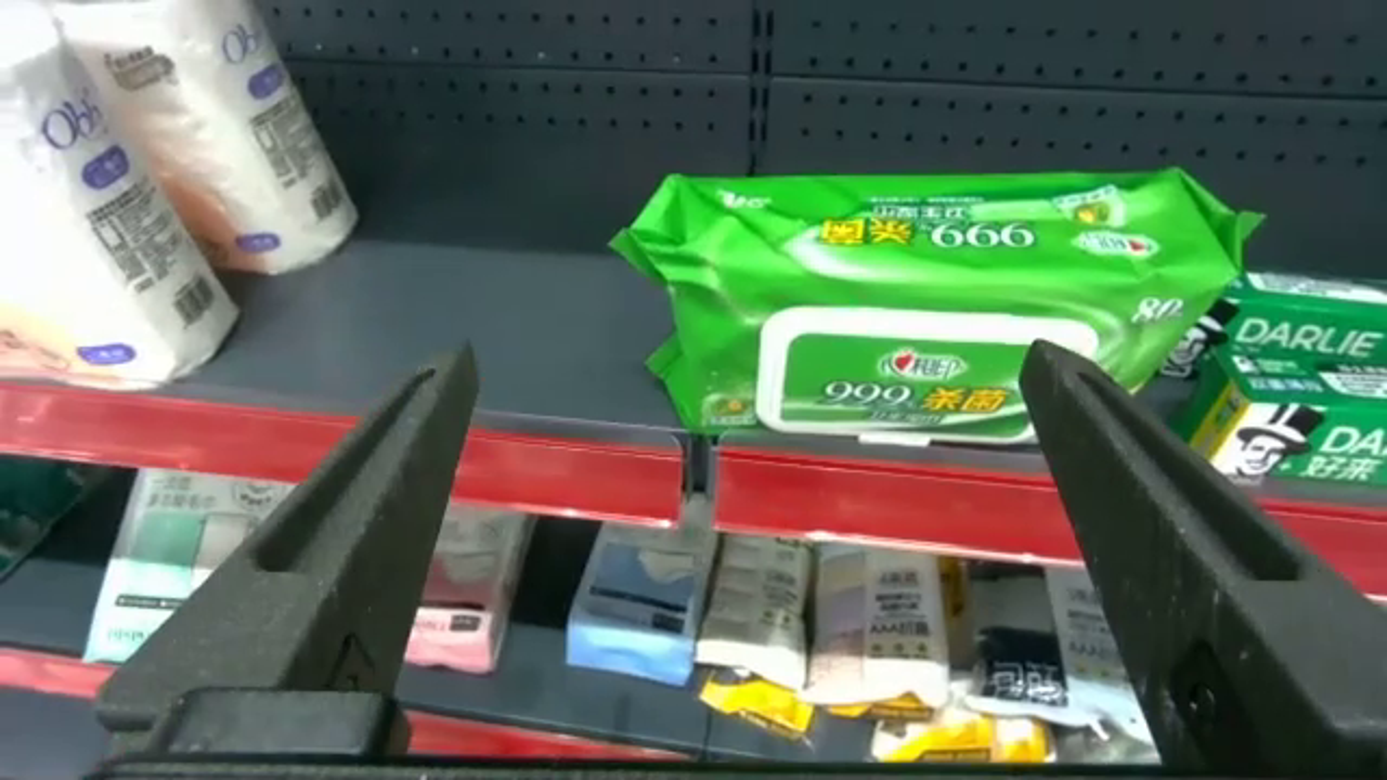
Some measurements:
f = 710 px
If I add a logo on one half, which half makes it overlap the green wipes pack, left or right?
right
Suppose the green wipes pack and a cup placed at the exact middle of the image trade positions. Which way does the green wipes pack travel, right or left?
left
